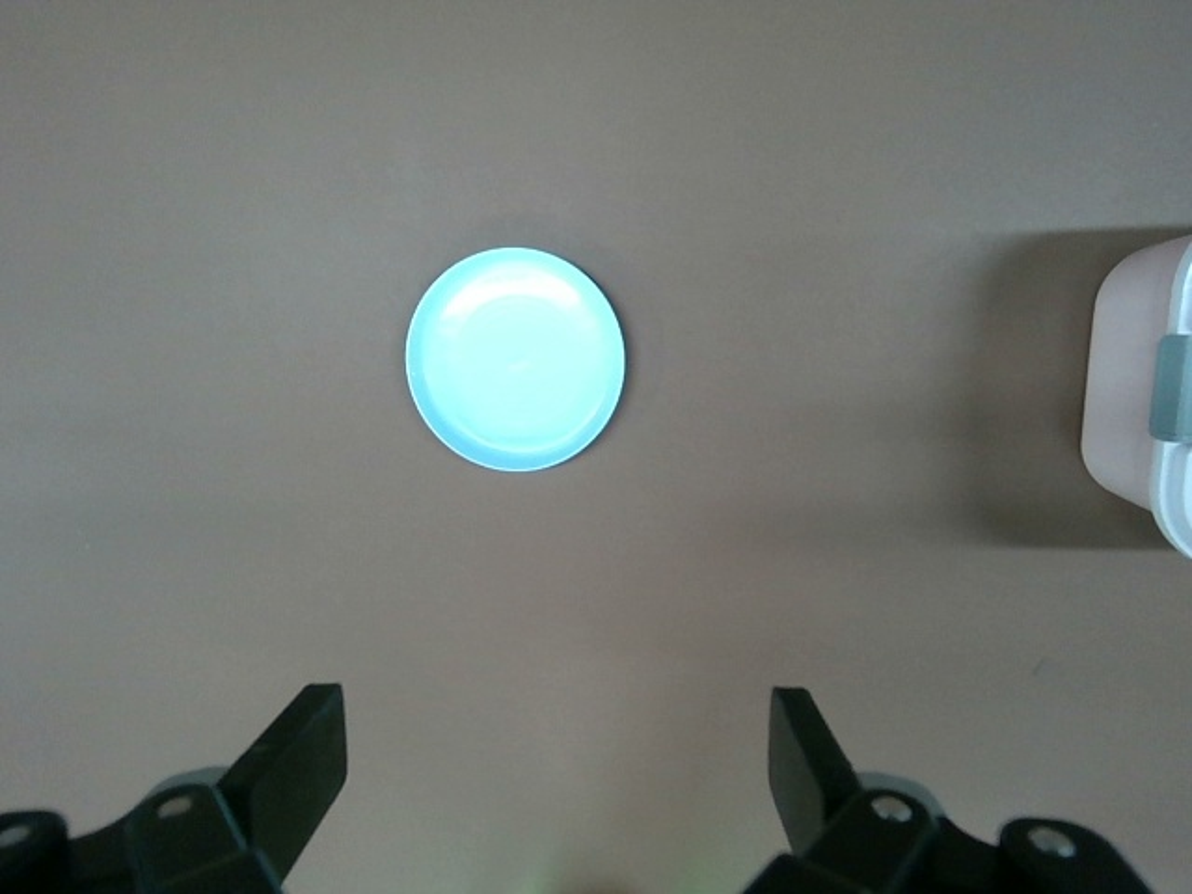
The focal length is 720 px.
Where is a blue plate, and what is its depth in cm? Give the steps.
Location: (514, 345)
Opposite edges: (515, 248), (515, 470)
Apparent size = 470 - 248 = 222 px
Real size ≈ 18.5 cm
Depth = focal length * real size / apparent size = 720 * 18.5 / 222 = 60.0 cm
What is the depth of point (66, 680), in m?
0.720
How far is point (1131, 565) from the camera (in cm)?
60.3
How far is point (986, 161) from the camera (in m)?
0.559
